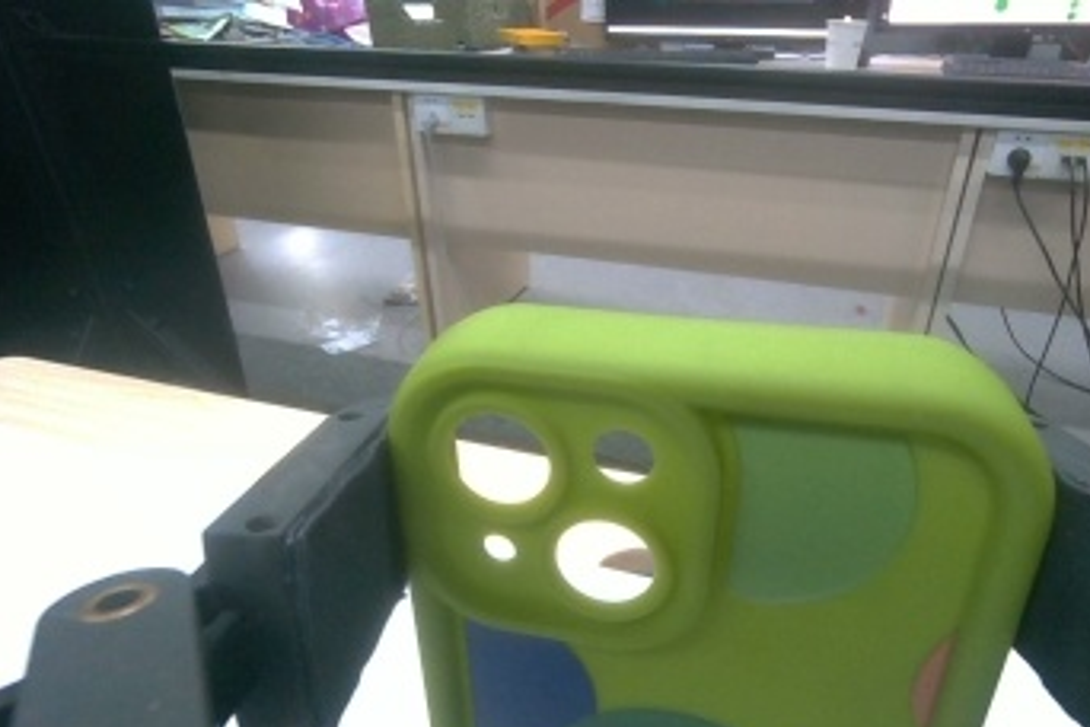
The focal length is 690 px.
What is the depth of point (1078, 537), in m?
0.077
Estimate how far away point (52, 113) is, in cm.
118.7
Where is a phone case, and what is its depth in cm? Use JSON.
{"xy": [741, 601], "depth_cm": 8.6}
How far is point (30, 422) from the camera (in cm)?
44.9
